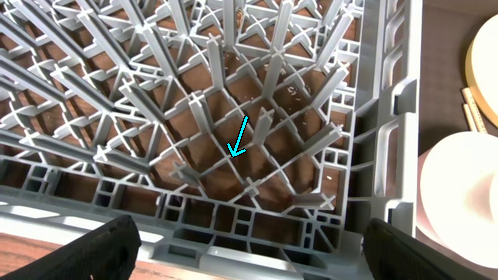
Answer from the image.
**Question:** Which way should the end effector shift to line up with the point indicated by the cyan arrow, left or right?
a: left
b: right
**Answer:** a: left

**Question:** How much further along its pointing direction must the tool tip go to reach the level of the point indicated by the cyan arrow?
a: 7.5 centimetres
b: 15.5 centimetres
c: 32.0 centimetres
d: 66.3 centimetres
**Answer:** b: 15.5 centimetres

